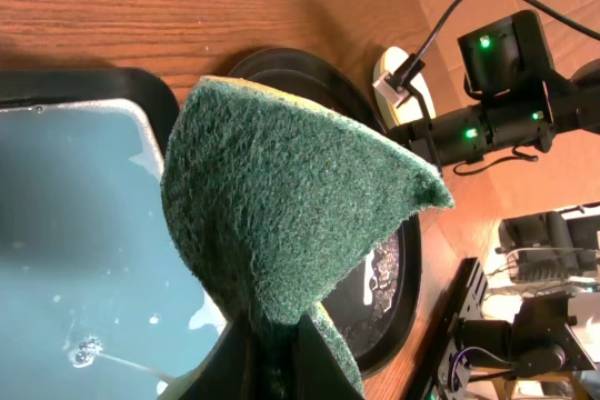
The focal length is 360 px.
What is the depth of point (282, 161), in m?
0.08
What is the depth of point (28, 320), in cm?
20.0
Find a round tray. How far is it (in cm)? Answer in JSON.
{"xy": [288, 70], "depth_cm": 41.8}
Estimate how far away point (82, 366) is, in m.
0.21
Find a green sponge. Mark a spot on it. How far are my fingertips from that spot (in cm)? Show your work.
Where the fingertips would meet: pixel (269, 328), depth: about 9.5 cm
Green sponge: pixel (293, 188), depth: about 8.4 cm
Forward = object depth - fingertip depth = 8.4 - 9.5 = -1.1 cm
Right of the fingertips: about 0.6 cm
Down from the fingertips: about -3.7 cm
Total distance = sqrt(forward^2 + right^2 + down^2) = sqrt((-1.1)^2 + 0.6^2 + (-3.7)^2) = 3.9 cm
